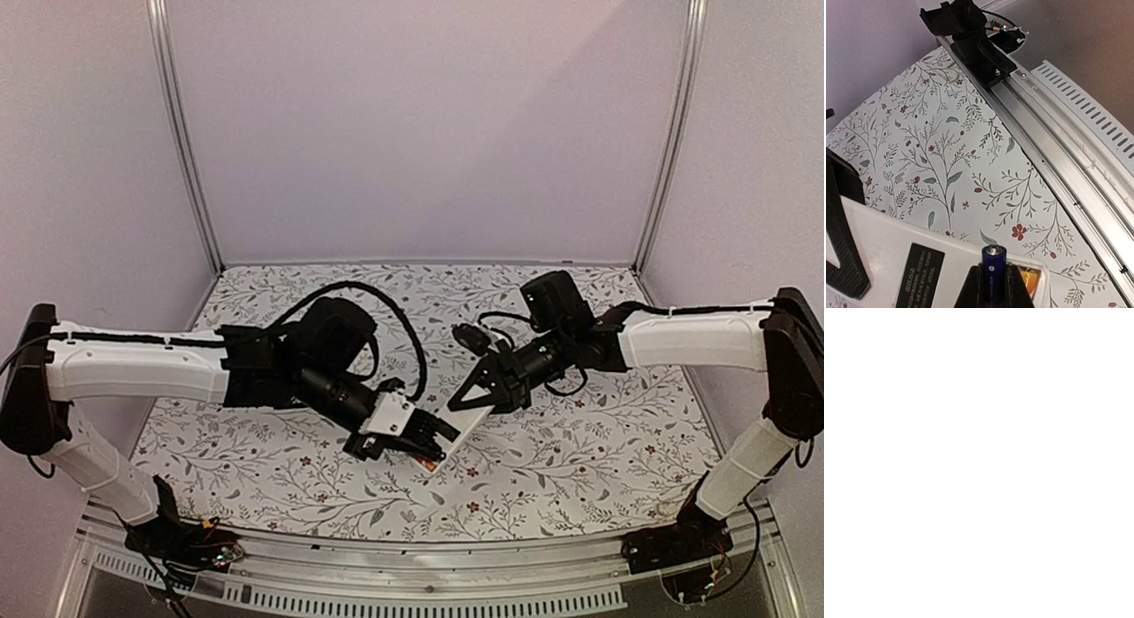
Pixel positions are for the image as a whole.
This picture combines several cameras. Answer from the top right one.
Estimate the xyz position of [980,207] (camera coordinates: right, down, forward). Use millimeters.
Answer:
(0, 69, 297)

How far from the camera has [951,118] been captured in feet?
1.30

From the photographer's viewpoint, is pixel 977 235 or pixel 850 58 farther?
pixel 850 58

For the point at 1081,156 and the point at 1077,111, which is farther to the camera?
the point at 1077,111

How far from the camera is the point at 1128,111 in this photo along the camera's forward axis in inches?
10.88

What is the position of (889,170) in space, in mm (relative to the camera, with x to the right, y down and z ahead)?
(-159, 28, 396)

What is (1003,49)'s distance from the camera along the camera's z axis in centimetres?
43.3

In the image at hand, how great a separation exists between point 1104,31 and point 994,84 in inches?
9.48

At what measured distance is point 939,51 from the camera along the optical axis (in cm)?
53.6

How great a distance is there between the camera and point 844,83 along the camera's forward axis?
0.56 meters

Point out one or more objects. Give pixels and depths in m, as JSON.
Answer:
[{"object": "battery", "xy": [994, 261], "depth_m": 0.086}, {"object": "remote control", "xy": [906, 234], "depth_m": 0.106}]

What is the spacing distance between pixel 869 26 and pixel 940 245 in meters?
0.58

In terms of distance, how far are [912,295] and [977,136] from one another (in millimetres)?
278

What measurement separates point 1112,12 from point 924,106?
44.1 centimetres

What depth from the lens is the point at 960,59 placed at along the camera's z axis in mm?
475

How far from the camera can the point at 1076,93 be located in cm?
32.4

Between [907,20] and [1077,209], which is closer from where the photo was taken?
[1077,209]

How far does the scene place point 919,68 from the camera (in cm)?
52.4
